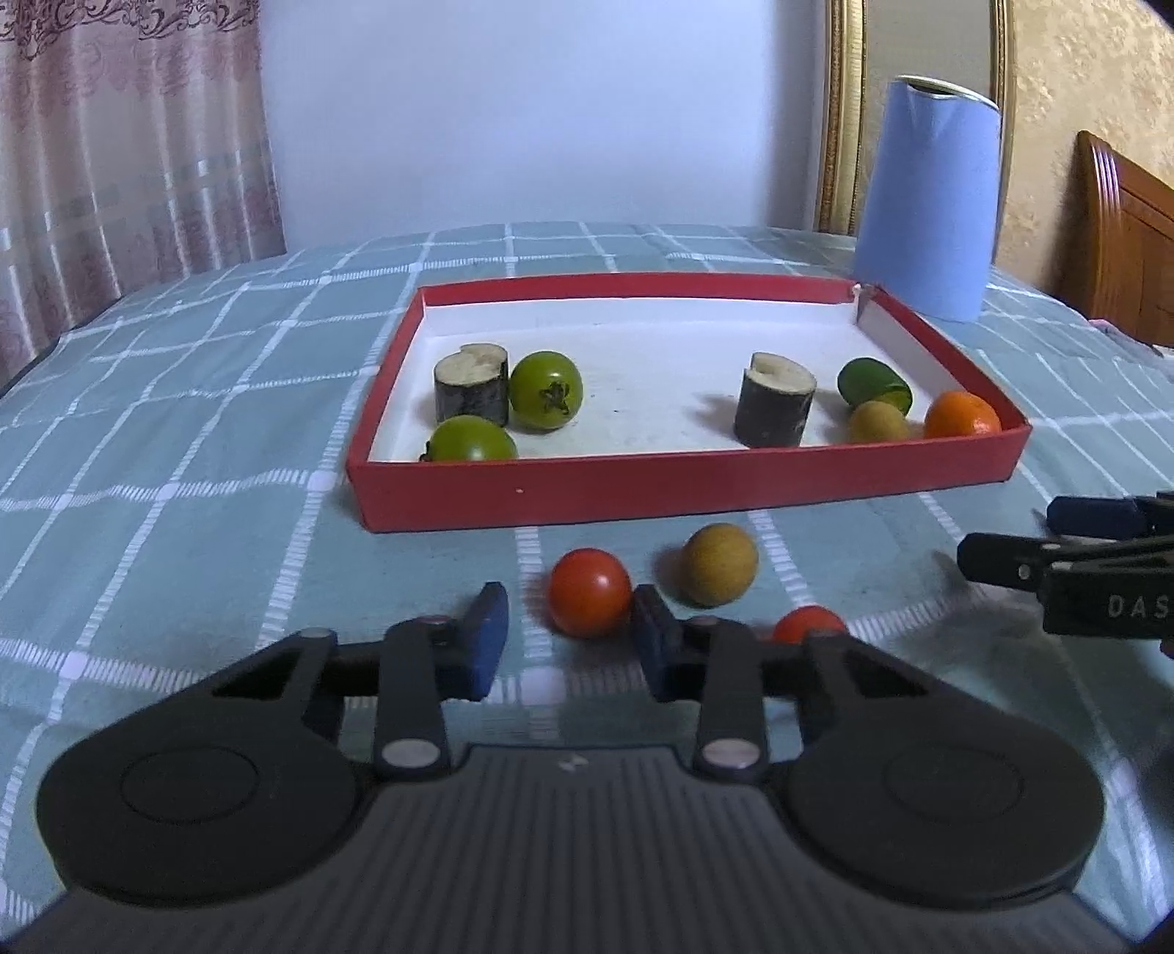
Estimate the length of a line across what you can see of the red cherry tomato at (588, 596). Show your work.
True span ≈ 2.6 cm
Opposite edges: (582, 637), (596, 550)
Span in the image = sqrt((596 - 582)^2 + (637 - 550)^2) = 88 px
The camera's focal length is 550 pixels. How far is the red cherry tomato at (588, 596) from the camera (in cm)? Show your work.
Distance from the camera = focal length * true span / span in the image = 550 * 2.6 / 88 = 16.2 cm
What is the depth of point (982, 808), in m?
0.039
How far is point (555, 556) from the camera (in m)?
0.191
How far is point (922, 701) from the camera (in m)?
0.062
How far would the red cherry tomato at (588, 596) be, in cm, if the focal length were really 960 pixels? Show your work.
Distance from the camera = focal length * true span / span in the image = 960 * 2.6 / 88 = 28.4 cm
